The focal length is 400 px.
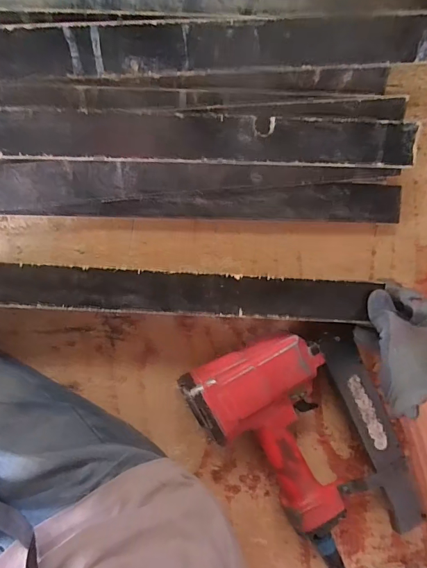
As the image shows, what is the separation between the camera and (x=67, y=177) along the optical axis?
1.467 feet

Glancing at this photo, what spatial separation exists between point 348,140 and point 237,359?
0.895 ft

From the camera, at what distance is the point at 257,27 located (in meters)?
0.440

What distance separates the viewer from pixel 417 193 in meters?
0.540

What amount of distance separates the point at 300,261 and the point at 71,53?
34.7 centimetres

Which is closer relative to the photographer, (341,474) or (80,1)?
(80,1)

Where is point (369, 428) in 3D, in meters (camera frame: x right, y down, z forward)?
(0.198, 0.185, 0.509)

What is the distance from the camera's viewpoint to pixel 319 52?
0.462 meters

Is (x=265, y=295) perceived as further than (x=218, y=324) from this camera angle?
No

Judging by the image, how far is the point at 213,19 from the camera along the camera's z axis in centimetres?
43.2

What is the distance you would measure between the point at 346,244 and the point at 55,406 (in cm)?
40.6

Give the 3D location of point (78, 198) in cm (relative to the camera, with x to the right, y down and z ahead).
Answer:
(-15.4, -9.7, 45.7)

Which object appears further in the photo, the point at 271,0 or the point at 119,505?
the point at 271,0

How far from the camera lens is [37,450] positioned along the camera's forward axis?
0.384m

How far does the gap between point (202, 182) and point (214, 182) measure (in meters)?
0.014

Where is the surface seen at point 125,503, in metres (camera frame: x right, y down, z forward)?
(-0.090, 0.226, 0.390)

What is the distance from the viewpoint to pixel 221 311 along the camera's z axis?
0.448 m

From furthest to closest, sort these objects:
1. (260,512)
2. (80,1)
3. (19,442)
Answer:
(260,512)
(80,1)
(19,442)

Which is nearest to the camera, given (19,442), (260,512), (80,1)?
(19,442)

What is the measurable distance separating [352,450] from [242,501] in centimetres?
16.8

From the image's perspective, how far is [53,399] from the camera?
1.378ft

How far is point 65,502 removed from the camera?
388 mm

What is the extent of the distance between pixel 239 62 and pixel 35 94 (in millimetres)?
220
